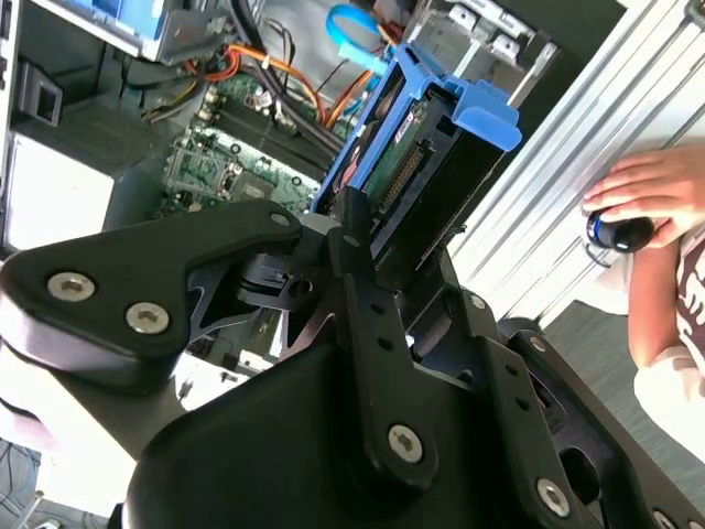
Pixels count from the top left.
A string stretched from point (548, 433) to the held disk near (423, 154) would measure 8 centimetres.
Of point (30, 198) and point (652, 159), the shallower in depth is point (30, 198).
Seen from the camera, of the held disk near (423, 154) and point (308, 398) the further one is the held disk near (423, 154).
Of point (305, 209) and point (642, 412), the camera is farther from point (642, 412).
